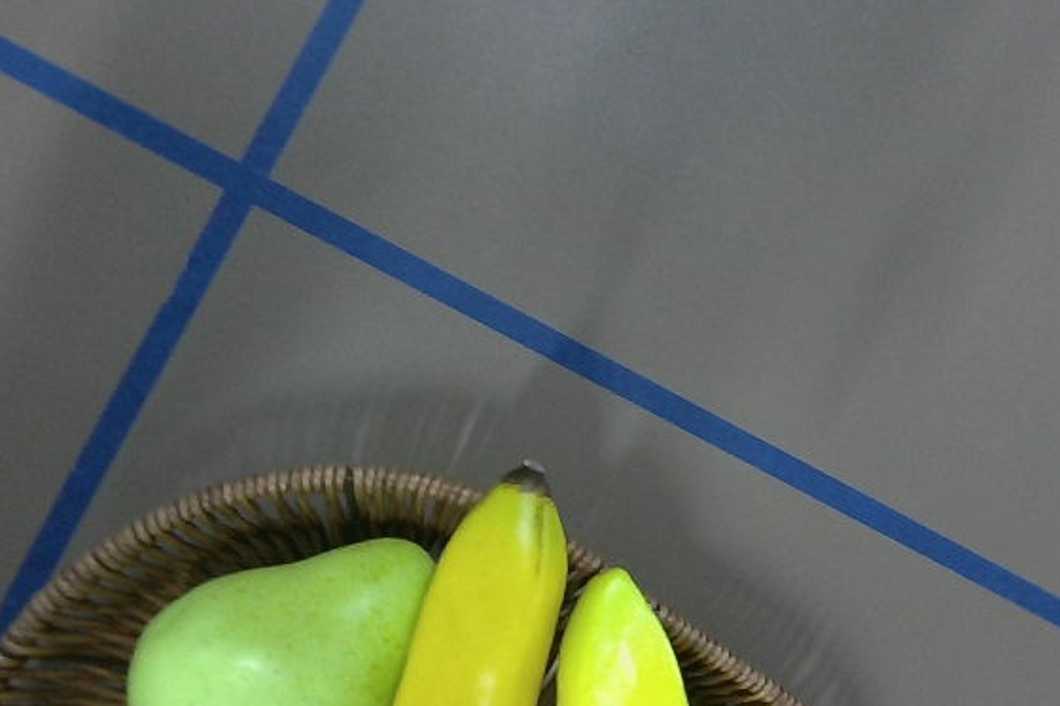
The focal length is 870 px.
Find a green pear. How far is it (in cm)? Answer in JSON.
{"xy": [262, 678], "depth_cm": 23.1}
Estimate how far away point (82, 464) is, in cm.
28.8
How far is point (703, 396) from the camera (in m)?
0.31
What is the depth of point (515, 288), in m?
0.30
